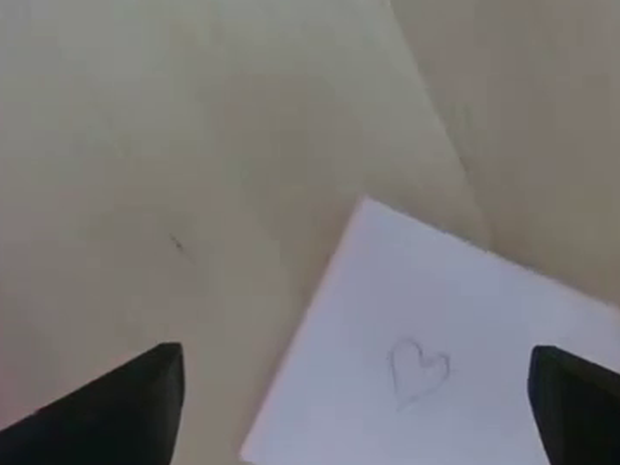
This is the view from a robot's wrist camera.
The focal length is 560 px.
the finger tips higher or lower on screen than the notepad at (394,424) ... Higher.
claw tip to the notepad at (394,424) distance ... 4.1 cm.
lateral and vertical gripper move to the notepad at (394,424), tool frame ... 1.1 cm to the right and 3.0 cm down.
